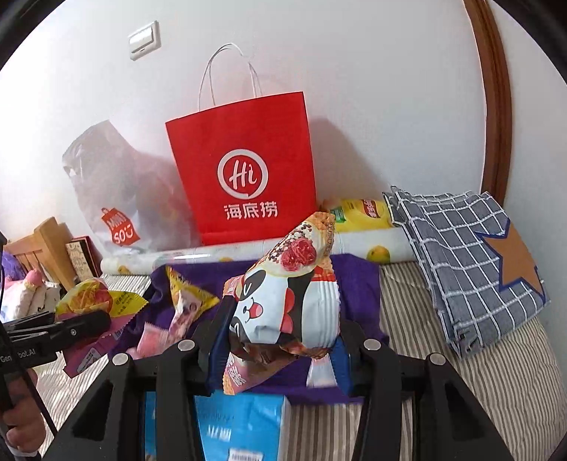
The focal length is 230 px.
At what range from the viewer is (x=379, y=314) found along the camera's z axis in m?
0.236

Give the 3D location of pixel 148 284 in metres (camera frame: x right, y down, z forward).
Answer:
(-0.268, 0.104, 0.389)

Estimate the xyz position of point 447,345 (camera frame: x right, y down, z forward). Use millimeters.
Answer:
(207, 140, 205)

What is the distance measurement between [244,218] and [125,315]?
26.9 centimetres

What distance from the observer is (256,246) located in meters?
0.365

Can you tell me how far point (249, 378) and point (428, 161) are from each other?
0.528 meters

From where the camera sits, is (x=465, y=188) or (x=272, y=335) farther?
(x=465, y=188)

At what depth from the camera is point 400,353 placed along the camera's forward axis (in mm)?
217

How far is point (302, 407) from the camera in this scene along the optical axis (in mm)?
183

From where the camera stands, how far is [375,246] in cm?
34.1

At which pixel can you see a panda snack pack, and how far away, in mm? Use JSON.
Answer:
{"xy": [285, 301], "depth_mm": 91}

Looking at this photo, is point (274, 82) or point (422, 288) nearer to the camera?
point (422, 288)

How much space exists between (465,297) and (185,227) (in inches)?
19.54

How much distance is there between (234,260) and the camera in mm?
360

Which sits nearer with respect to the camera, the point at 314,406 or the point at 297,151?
the point at 314,406

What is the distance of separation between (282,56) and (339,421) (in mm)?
564

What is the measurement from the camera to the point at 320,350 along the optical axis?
0.088 meters

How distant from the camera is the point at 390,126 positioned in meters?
0.403
